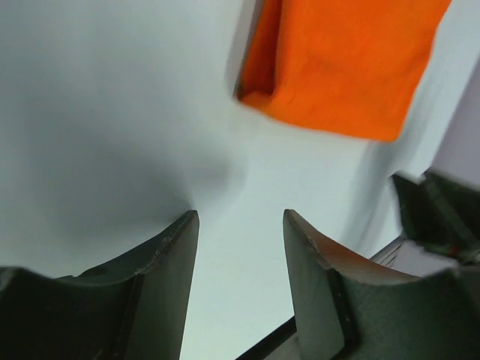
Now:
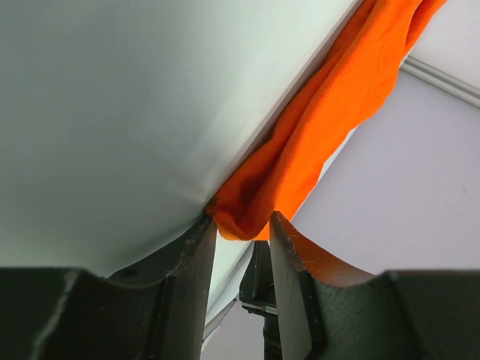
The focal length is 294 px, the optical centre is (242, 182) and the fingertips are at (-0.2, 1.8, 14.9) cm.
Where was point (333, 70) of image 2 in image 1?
out of view
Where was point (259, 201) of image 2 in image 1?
[276, 62]
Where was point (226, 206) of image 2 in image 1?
[254, 86]
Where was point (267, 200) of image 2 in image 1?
[280, 57]
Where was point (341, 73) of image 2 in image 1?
out of view
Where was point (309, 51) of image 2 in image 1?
out of view
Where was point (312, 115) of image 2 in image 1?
out of view
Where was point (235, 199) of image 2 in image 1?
[256, 76]
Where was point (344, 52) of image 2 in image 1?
out of view
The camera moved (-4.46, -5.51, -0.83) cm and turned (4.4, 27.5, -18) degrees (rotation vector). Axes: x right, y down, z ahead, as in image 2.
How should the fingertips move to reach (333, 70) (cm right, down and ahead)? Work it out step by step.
In image 1: out of view, so can't triangulate
Depth by eye ≈ 15.1 cm
Right of the camera = (x - centre x) · depth / focal length = (333 - 242) · 15.1 / 294 = 4.7 cm
Down from the camera = (y - centre y) · depth / focal length = (70 - 182) · 15.1 / 294 = -5.8 cm
From the fingertips = (right, down, depth) - fingertips = (4.7, -5.8, 15.1) - (-0.2, 1.8, 14.9) = (4.9, -7.6, 0.2) cm
Would closing now pinch that exact spot? no
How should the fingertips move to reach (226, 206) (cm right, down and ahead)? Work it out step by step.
In image 1: (254, 86)
Lens distortion: small
Without the rotation = (254, 86) rotated by (-4.4, -27.5, 18) degrees = (137, 90)
Shift in y = 90 - 206 = -116 px
Pixels from centre = 90 - 182 = -92 px
Depth = (focal length · move down - pixels from centre · move ahead) / shift = (294 · (-5.51) - (-92) · (-0.83)) / (-116) = (-1619.94 - 76.36) / (-116) = -1696.3 / (-116) = 14.6 cm
Right of the camera = (x - centre x) · depth / focal length = (226 - 242) · 14.6 / 294 = -0.8 cm
Down from the camera = (y - centre y) · depth / focal length = (206 - 182) · 14.6 / 294 = 1.2 cm
From the fingertips = (right, down, depth) - fingertips = (-0.8, 1.2, 14.6) - (-0.2, 1.8, 14.9) = (-0.6, -0.6, -0.3) cm
Would closing now pinch that exact spot? yes
